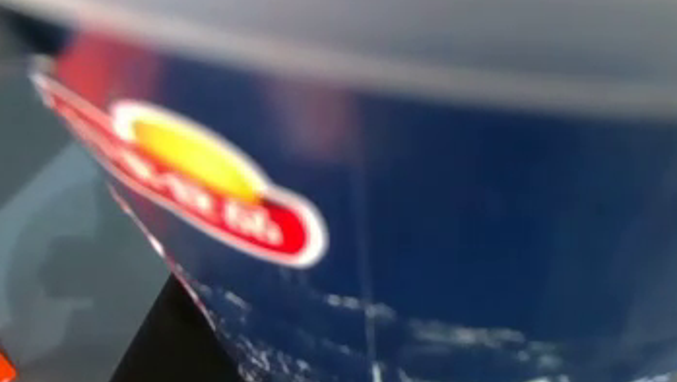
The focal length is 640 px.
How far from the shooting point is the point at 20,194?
0.287 meters

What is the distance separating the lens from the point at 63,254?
0.278 m

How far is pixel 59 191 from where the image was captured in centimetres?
29.1

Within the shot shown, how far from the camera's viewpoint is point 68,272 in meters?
0.276

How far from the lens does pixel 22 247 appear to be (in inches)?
10.93

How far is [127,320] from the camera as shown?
10.64 inches

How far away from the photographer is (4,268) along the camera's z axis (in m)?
0.272

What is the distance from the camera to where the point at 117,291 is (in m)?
0.275
